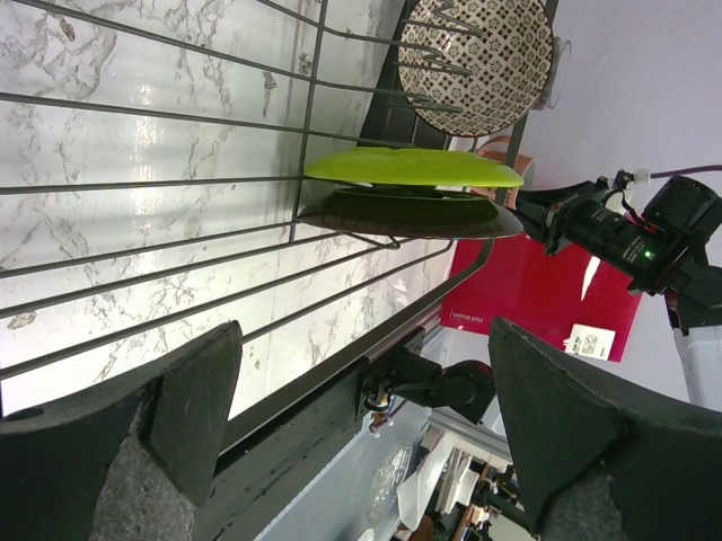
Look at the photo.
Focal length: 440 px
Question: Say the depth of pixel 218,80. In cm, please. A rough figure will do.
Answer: 24 centimeters

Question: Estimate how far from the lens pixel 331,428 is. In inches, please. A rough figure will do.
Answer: 20 inches

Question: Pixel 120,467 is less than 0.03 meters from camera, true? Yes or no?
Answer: No

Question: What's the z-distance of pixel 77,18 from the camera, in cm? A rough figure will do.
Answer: 17 centimeters

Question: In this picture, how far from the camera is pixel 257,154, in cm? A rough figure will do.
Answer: 28 centimeters

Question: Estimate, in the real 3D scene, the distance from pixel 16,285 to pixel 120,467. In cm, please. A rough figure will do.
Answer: 15 centimeters

